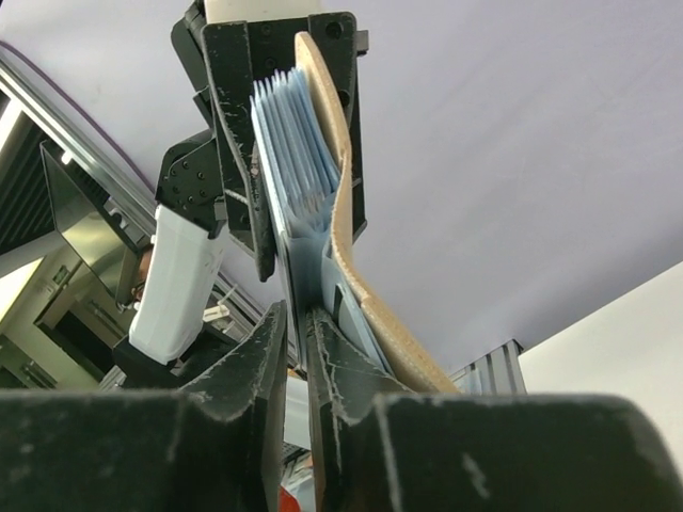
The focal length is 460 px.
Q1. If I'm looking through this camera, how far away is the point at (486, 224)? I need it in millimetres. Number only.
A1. 664

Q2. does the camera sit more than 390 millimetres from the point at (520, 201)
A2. Yep.

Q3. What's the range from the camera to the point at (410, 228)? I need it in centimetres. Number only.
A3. 68.8

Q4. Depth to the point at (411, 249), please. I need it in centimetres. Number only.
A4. 70.1

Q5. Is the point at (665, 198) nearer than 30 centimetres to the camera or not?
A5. Nope.

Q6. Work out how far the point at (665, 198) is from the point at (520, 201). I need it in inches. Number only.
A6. 6.5

